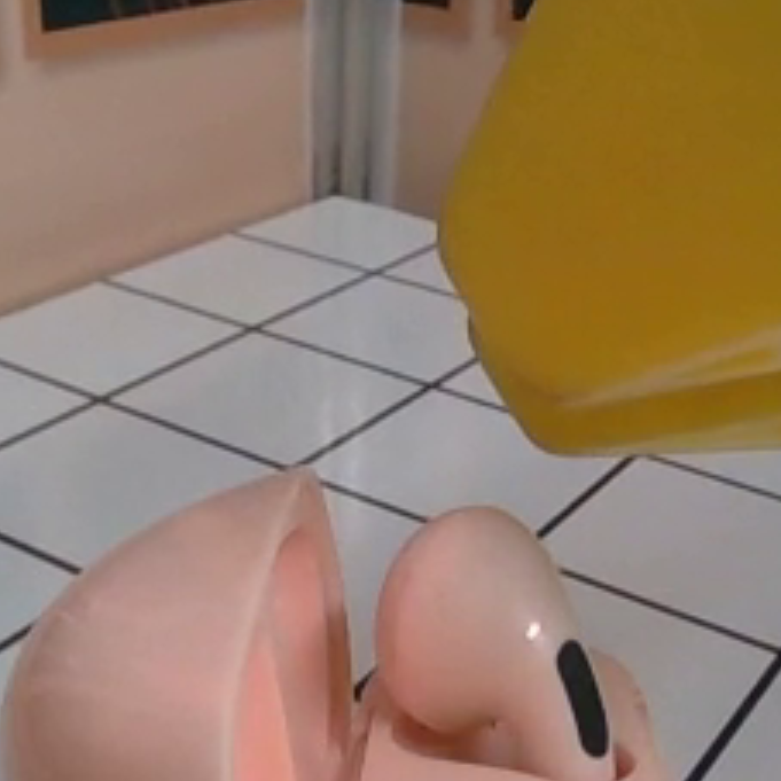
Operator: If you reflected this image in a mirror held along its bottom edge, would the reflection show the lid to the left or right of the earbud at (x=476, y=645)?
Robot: left
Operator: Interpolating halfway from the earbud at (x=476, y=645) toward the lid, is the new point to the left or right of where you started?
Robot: left
